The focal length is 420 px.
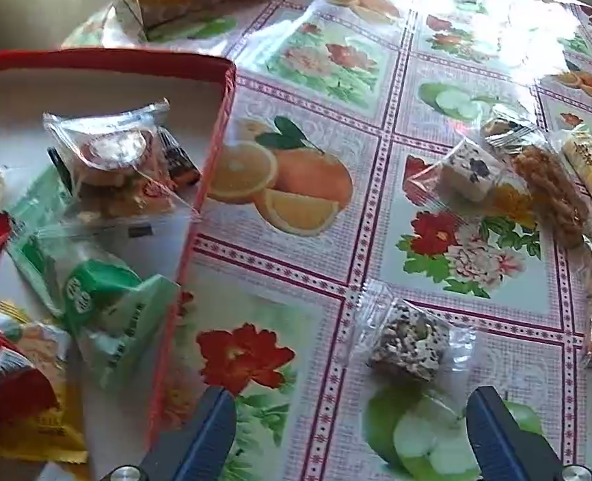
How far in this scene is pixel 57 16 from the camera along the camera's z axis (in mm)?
1366

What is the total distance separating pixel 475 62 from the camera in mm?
338

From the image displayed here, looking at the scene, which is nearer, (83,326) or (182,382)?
(83,326)

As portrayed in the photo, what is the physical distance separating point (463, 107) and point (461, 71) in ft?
0.192

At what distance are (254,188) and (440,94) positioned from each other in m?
0.178

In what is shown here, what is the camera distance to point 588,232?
0.216 meters

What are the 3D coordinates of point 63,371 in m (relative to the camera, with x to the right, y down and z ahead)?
(-0.098, 0.050, 0.149)

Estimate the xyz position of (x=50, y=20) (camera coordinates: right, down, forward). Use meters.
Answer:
(-1.059, -0.941, 1.378)

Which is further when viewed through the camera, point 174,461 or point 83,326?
point 83,326

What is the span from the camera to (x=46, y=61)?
0.227 metres

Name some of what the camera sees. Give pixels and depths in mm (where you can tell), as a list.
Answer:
- brown twist [552, 199]: 219 mm
- fruit-and-flower tablecloth [302, 311]: 195 mm
- round red label [111, 154]: 157 mm
- yellow wrapper [35, 428]: 135 mm
- red tray [213, 120]
- clear-wrapped seed-and-nut square [409, 346]

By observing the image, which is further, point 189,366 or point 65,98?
point 65,98

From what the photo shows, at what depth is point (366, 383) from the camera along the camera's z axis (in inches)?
7.07

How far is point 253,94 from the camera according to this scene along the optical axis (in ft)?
0.860

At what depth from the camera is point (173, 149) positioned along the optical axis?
210 millimetres

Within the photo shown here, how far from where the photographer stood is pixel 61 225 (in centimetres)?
16.2

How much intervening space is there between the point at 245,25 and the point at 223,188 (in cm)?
16.6

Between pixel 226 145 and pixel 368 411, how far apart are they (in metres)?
0.161
